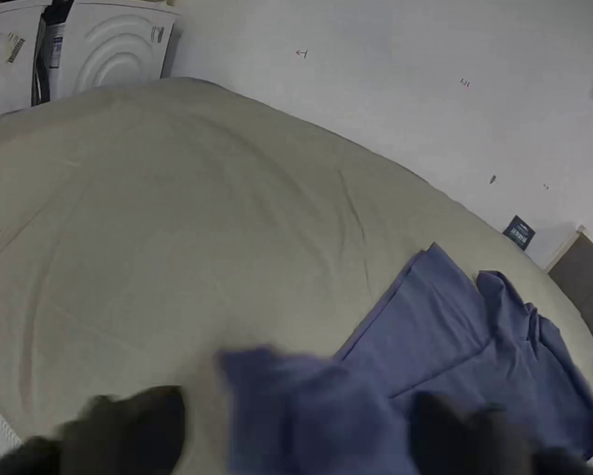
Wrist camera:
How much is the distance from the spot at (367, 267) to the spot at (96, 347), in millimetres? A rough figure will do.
286

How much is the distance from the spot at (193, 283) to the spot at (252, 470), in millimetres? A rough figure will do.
149

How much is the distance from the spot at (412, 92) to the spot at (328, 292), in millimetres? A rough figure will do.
1016

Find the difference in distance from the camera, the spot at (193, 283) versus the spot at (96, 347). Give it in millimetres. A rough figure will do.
71

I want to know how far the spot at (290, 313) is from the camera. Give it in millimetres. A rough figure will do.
216

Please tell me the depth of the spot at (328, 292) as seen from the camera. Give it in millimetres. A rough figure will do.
253

